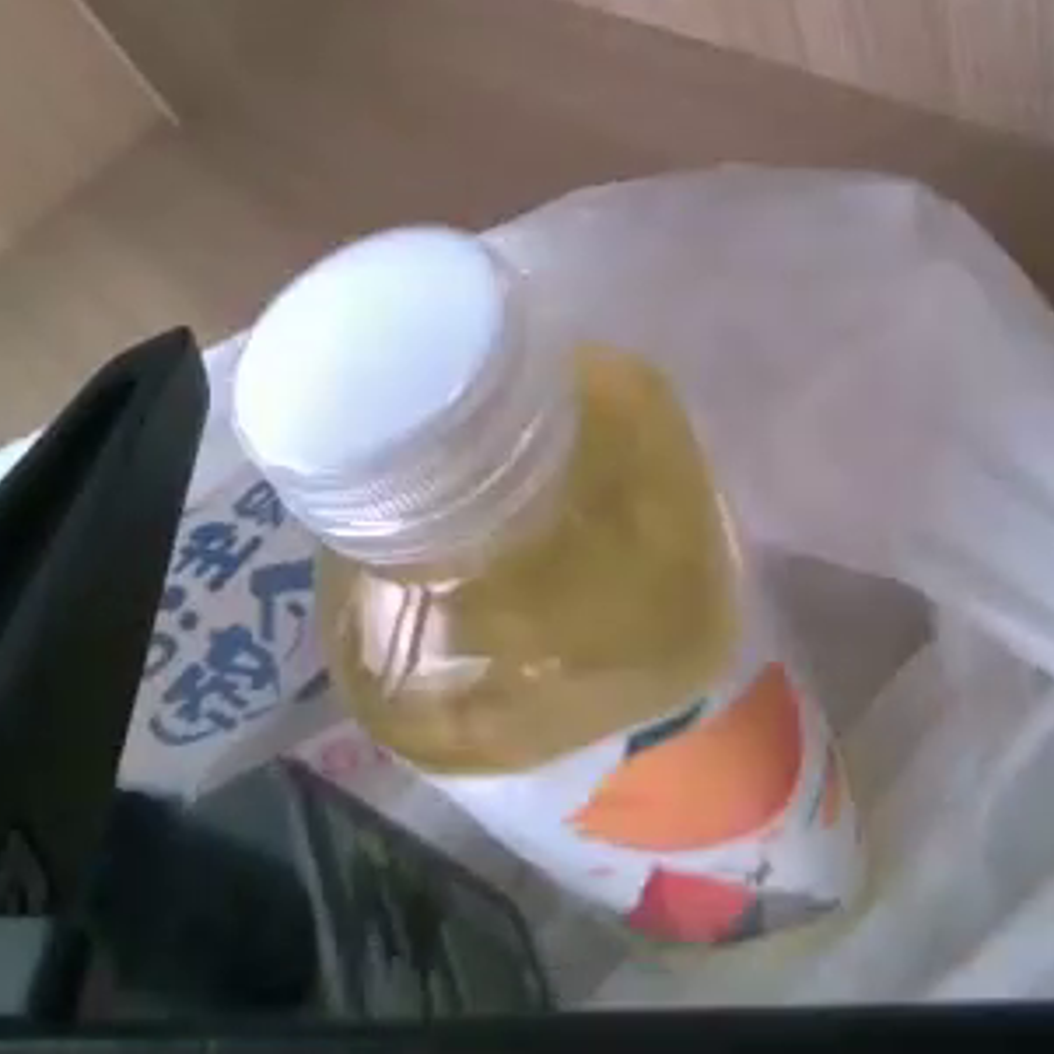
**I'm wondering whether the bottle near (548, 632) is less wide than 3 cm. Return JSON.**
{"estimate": false}

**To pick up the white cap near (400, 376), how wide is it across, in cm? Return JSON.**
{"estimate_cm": 3.7}

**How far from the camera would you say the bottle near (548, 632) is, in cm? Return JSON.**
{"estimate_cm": 15.1}

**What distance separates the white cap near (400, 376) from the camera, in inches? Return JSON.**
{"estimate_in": 5.3}

